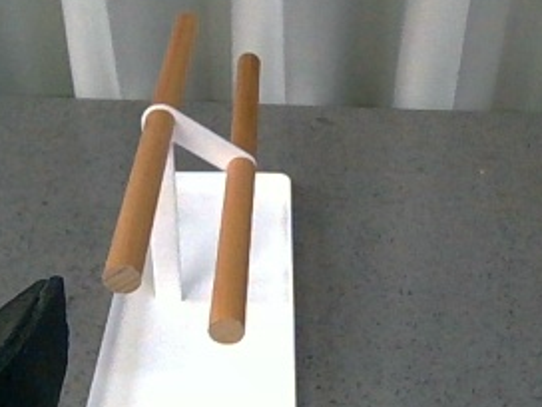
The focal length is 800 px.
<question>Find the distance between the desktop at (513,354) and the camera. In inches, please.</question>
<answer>18.3</answer>
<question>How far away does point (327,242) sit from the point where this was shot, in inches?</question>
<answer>21.5</answer>
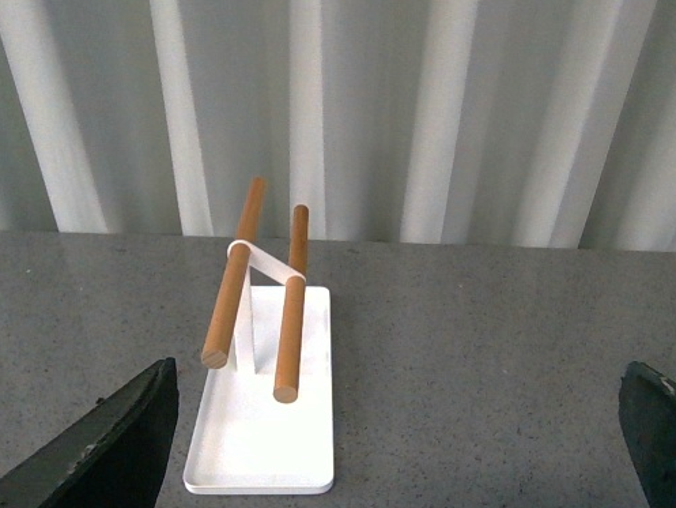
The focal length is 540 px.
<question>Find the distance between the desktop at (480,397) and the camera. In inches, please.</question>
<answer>18.6</answer>
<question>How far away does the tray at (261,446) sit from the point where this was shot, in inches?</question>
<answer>16.3</answer>
